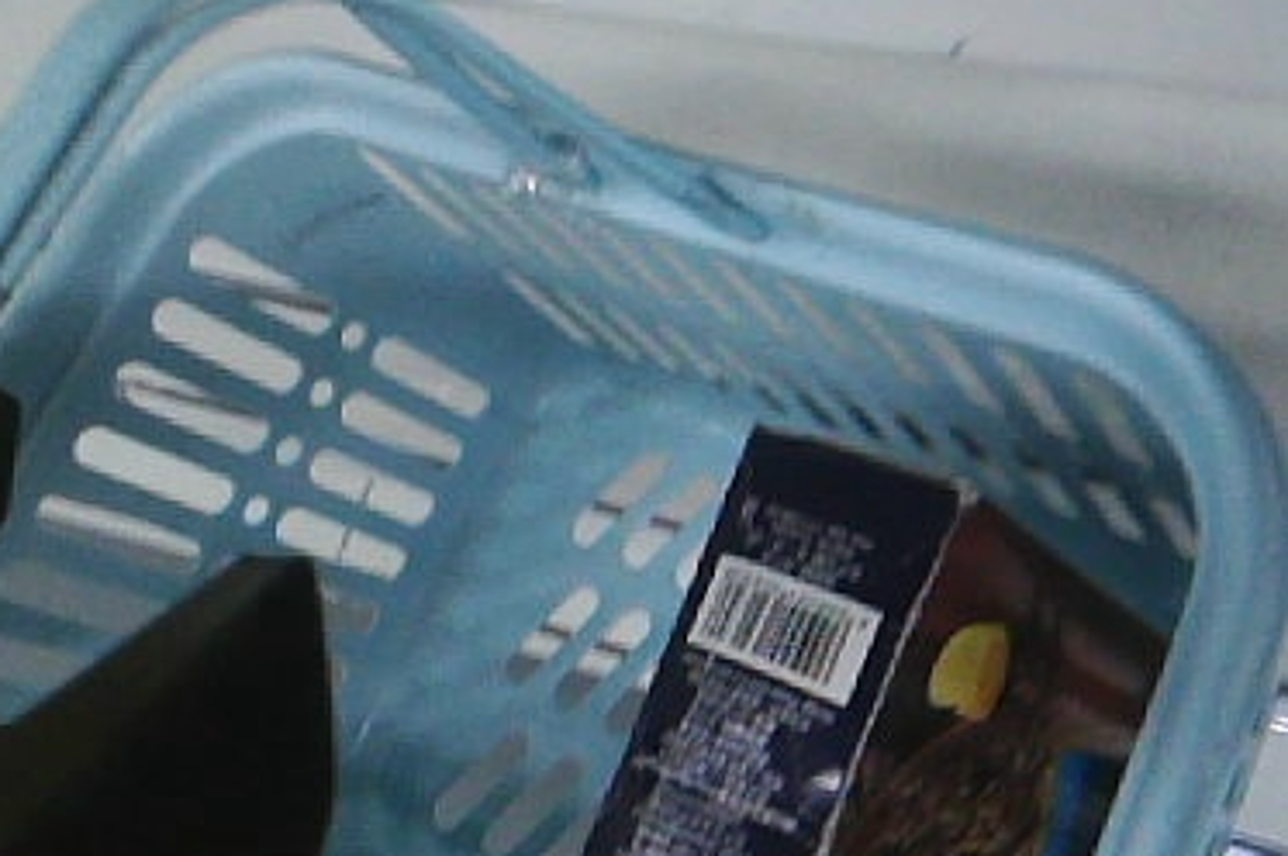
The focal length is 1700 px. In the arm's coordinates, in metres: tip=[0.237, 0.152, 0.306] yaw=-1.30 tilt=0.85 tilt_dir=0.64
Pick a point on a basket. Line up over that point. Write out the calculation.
Basket: pixel (426, 333)
Where the gripper would land: (1215, 831)
Offset right in the image ≈ -0.217 m
Offset up in the image ≈ 0.137 m
Image right, in the arm's axes = (cos(yaw), sin(yaw)) = (cos(-1.30), sin(-1.30)) = (0.267, -0.964)
Image up, in the arm's axes = (-sin(yaw), cos(yaw)) = (0.964, 0.267)
Move = offset right × image right + offset up × image up = -0.217 × (0.267, -0.964) + 0.137 × (0.964, 0.267) = (0.074, 0.246) m
New position = tip + move = (0.237, 0.152) + (0.074, 0.246) = (0.311, 0.398) m
Distance to move = √(0.074² + 0.246²) = 0.257 m
Already lined up (within 0.02 m)? 0.257 ≥ 0.02, so no
